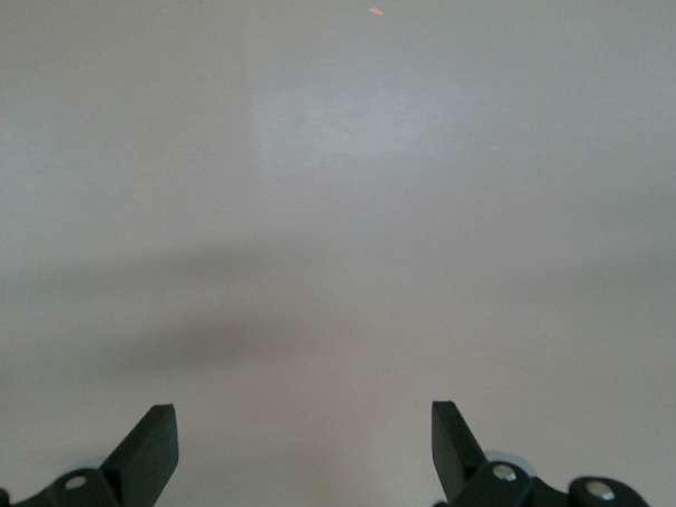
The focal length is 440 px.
(1) Could you estimate how far the surface at (108, 285) is from the camera? Round it. Tell me briefly.
Solution: 46 cm.
(2) From the camera, how far is the surface at (255, 36)? Round it. Tell me briefly.
Solution: 44 cm or so.
(3) Please report the distance between the lens and the surface at (271, 108). Round it. Tell me briefly.
Solution: Approximately 45 cm.
(4) Tell me if the surface at (372, 157) is beyond 20 cm from the camera. (Y/N)
Solution: Y
